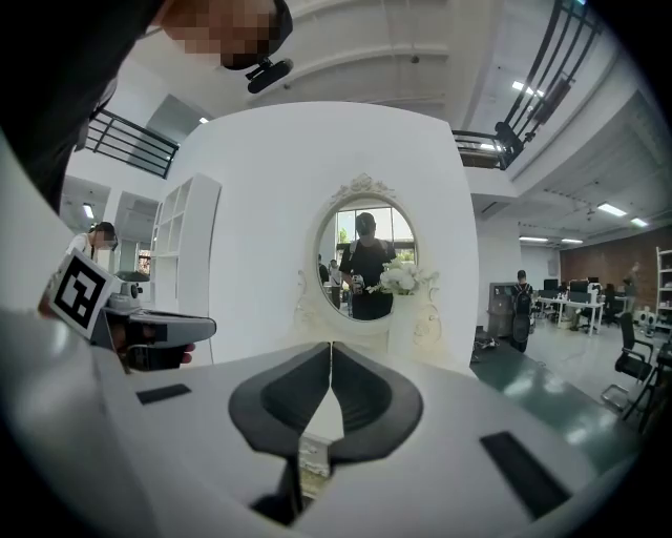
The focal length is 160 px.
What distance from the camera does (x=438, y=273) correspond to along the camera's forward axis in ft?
1.80

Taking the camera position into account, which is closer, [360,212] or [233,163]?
[360,212]

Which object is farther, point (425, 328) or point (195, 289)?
point (195, 289)

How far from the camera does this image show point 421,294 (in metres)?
0.55

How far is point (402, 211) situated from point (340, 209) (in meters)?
0.27

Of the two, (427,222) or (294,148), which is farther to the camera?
(294,148)

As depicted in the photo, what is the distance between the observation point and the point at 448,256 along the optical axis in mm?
541

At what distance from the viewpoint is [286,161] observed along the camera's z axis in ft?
2.72

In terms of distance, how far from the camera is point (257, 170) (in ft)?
2.99

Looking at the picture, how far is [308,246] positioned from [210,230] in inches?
35.24

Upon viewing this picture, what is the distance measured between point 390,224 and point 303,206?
422mm

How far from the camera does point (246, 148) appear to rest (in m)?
1.01

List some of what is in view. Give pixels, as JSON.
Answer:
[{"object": "mirror", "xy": [368, 257]}]

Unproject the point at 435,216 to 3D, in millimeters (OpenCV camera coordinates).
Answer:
(418, -204, 563)

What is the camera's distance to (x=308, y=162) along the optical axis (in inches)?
30.34

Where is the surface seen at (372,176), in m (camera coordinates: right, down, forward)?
(0.179, -0.413, 0.648)

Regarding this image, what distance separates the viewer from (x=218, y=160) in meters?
1.16

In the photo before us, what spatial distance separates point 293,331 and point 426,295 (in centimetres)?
61.2
